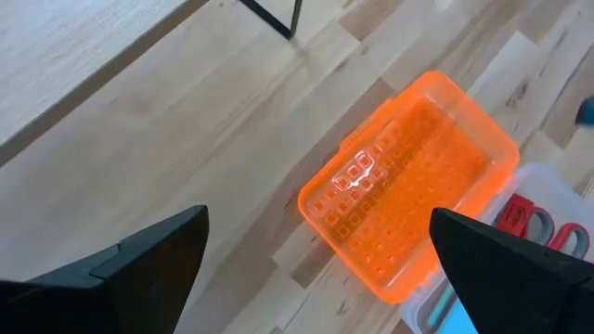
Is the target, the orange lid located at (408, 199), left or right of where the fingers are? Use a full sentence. To bring the tool in line with the orange lid located at (408, 199), nudge it right.
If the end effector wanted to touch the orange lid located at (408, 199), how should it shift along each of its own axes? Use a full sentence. In the end effector's own frame, reaching the orange lid located at (408, 199) takes a move of 4.1 inches to the right, 3.2 inches down and 7.4 inches forward.
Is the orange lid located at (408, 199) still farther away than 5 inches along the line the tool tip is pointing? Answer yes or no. Yes
